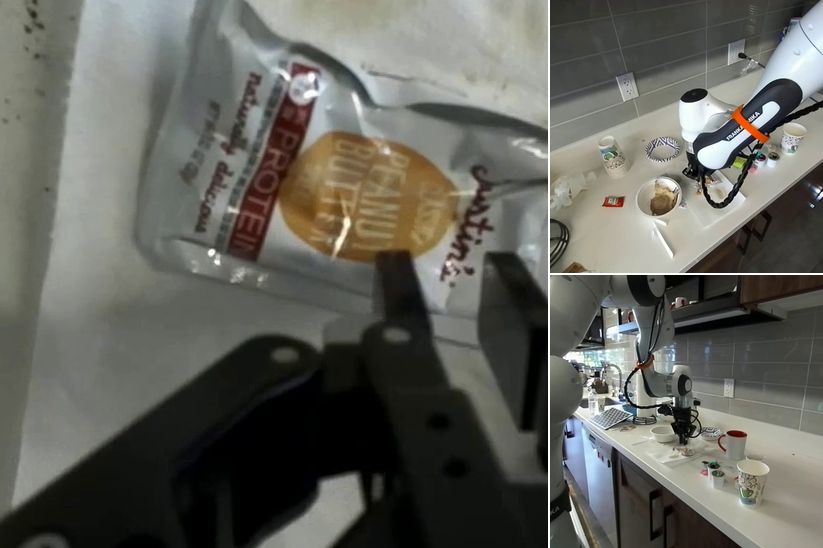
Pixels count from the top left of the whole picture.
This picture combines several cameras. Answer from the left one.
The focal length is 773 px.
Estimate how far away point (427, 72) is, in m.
0.182
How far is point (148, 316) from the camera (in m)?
0.209
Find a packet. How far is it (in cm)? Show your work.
Pixel: (352, 186)
Edges: (164, 116), (543, 228)
Apparent size = √((543 − 164)² + (228 − 116)²) = 395 px
True size ≈ 9.8 cm
Depth = focal length × true size ÷ apparent size = 773 × 9.8 ÷ 395 = 19.2 cm
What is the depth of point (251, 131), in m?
0.180
